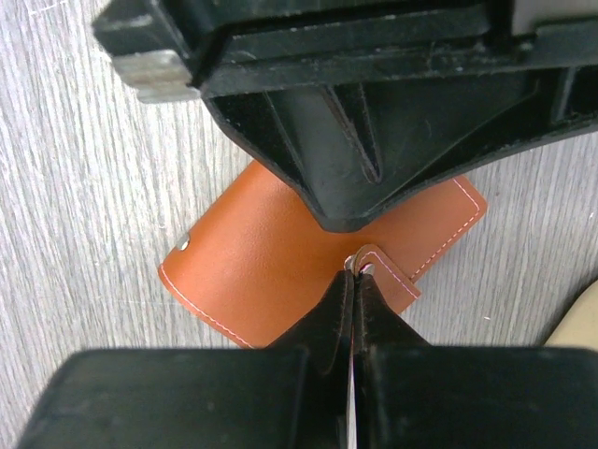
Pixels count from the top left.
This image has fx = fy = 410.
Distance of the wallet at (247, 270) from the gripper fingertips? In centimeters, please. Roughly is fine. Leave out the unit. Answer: 4
